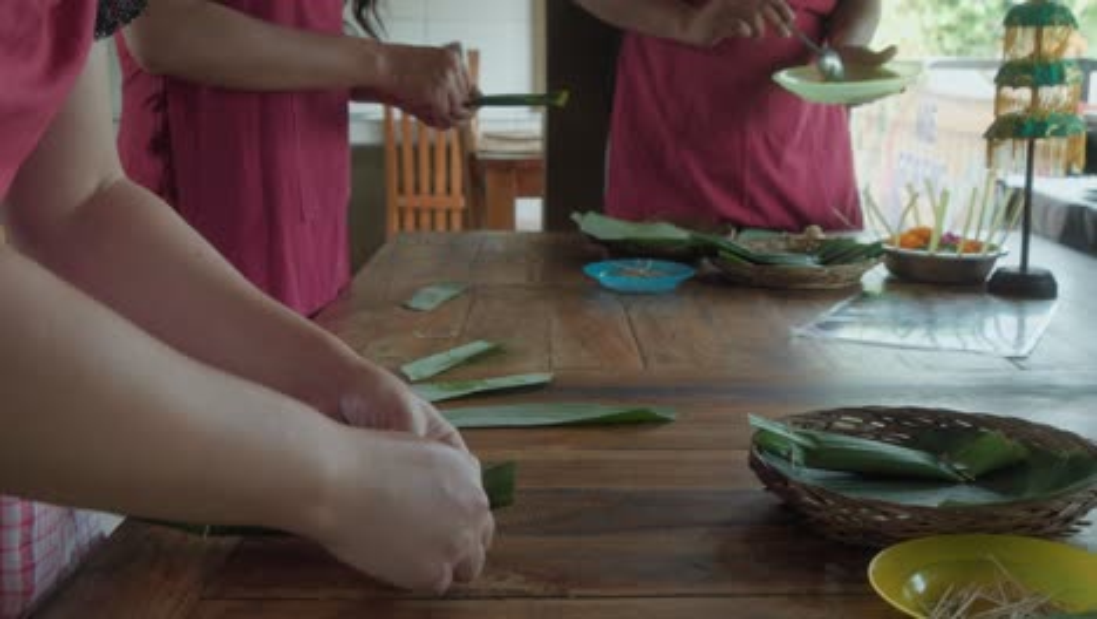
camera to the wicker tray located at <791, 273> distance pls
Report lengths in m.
Maybe 2.641 meters.

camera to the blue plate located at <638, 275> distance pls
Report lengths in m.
Maybe 2.700 meters.

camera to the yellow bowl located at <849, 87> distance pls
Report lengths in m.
Maybe 2.951 meters.

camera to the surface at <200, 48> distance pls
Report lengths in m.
Maybe 2.465 meters.

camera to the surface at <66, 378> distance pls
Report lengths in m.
Maybe 1.406 meters.

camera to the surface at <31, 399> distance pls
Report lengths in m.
Maybe 1.396 meters.

